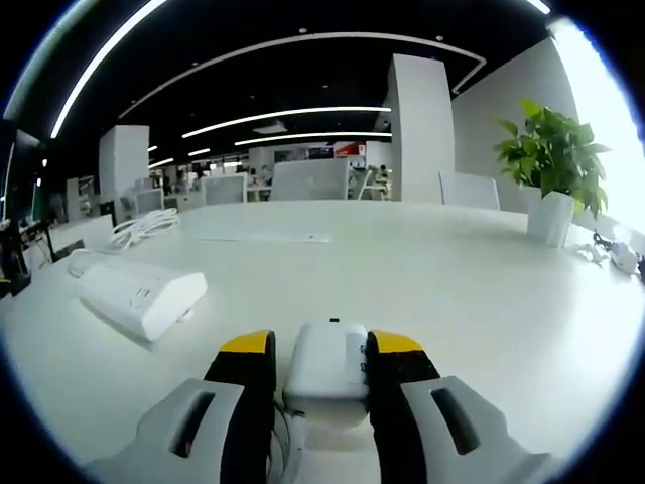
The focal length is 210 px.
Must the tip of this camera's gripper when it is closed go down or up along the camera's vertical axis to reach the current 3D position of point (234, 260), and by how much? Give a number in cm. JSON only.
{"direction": "up", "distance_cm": 2.8}

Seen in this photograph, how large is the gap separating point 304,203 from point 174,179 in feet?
18.124

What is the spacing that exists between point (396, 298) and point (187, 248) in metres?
0.362

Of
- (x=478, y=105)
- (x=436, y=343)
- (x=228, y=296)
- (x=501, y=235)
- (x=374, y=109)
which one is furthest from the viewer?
(x=374, y=109)

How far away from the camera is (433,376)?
0.207 feet

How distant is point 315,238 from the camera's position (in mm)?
391

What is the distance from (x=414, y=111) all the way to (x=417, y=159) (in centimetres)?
68.5

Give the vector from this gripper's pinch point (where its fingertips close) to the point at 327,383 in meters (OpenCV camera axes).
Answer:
(-0.009, 0.003, -0.054)

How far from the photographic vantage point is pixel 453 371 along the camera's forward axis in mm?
104

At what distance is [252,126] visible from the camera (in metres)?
4.258

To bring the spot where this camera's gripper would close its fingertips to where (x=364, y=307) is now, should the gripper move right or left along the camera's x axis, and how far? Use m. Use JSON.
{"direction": "right", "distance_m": 0.029}

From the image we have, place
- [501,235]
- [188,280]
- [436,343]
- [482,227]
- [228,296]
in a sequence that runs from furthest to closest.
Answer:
[482,227]
[501,235]
[228,296]
[188,280]
[436,343]

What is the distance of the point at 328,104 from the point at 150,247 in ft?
14.823

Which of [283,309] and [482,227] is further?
[482,227]

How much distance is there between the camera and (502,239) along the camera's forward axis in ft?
1.207

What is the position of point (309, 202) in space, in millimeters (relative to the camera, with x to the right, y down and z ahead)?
(-47, -158, 836)

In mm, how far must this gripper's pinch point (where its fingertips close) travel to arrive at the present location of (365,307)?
71

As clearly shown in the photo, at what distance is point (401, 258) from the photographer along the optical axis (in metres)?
0.295

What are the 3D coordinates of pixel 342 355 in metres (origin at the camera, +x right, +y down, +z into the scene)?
(0.009, 0.052, 0.088)

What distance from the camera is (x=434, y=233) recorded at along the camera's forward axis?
0.413 m

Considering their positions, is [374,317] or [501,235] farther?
[501,235]

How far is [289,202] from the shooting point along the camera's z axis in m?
0.851

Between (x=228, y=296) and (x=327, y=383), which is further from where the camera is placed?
(x=228, y=296)

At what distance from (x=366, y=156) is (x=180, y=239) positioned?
461.6 centimetres

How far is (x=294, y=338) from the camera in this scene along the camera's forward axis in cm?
15.2

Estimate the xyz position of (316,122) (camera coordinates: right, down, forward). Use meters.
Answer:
(-0.106, -2.714, 4.304)

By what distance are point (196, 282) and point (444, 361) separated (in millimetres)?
223
